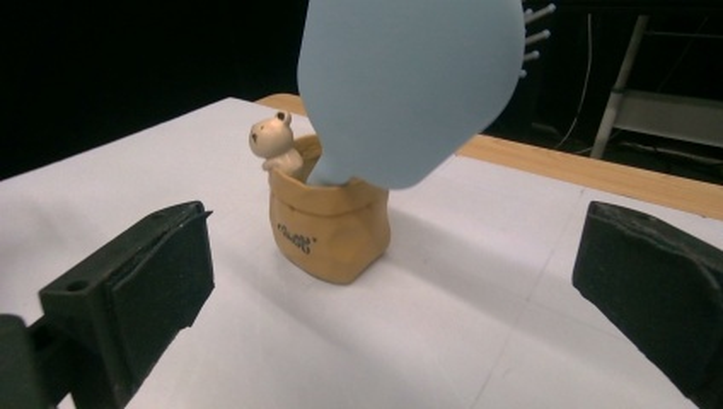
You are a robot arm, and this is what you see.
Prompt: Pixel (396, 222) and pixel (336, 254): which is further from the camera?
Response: Pixel (396, 222)

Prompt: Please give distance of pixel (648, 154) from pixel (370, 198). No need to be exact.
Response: Around 1.87 m

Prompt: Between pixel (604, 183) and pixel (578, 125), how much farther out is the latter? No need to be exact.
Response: Around 1.27 m

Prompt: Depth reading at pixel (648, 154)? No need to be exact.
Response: Around 1.60 m

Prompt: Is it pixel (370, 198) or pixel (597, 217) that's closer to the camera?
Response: Pixel (597, 217)

